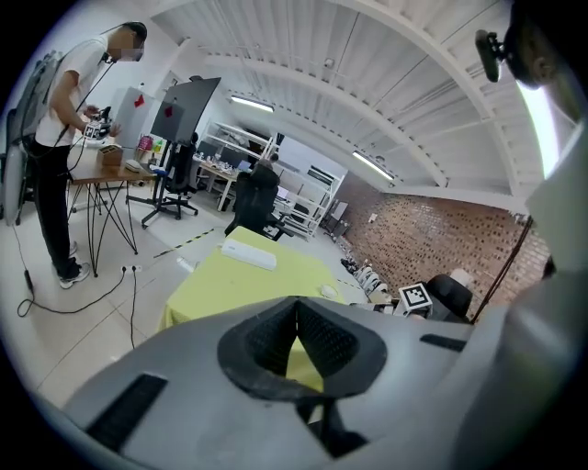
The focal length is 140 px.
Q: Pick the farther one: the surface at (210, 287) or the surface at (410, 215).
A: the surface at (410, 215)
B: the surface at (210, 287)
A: A: the surface at (410, 215)
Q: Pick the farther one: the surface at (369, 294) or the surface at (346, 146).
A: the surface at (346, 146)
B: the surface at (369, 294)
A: A: the surface at (346, 146)
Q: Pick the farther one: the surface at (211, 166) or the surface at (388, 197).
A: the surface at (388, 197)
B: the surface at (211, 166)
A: A: the surface at (388, 197)
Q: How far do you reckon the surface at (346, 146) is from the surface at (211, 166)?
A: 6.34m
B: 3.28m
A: B: 3.28m
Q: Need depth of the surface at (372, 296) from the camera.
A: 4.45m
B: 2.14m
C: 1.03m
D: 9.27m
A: B: 2.14m
